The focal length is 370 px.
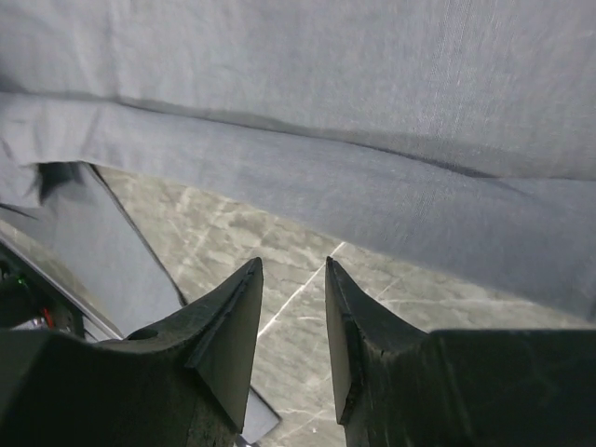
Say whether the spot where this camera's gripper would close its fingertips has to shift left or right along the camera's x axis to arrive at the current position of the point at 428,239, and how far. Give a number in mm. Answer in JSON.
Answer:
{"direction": "right", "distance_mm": 64}

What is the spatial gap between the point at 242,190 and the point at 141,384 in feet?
0.584

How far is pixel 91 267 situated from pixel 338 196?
12.56 inches

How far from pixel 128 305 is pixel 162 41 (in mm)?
263

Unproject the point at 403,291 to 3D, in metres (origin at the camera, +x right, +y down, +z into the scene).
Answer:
(0.052, 0.037, 0.195)

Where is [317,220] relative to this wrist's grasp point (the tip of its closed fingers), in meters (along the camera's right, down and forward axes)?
(0.012, -0.019, 0.052)

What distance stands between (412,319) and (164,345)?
0.162 metres

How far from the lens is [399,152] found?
0.558ft

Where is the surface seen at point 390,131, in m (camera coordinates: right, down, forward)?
(0.039, -0.041, 0.169)

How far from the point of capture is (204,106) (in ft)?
0.720

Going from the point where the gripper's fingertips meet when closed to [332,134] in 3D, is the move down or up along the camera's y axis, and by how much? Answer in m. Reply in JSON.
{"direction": "up", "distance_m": 0.062}

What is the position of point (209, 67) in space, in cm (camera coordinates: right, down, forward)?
(-5.4, -8.7, 20.6)

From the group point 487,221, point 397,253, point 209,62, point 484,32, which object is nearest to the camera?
point 484,32

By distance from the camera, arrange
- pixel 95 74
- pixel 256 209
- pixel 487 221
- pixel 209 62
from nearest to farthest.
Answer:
1. pixel 487 221
2. pixel 209 62
3. pixel 256 209
4. pixel 95 74

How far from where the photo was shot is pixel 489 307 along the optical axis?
173mm

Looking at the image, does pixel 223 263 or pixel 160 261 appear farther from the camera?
pixel 160 261

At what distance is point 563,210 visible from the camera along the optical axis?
5.65 inches

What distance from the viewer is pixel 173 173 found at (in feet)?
0.819

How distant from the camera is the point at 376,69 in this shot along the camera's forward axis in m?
0.162

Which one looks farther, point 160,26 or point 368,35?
point 160,26

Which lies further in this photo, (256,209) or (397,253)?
(256,209)

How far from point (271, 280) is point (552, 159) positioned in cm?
17.1

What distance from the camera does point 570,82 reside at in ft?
0.423

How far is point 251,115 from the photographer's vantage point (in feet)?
0.670

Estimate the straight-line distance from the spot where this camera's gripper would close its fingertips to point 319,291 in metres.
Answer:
0.082

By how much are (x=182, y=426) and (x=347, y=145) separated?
0.144 m

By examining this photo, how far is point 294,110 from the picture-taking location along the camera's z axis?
0.623 feet
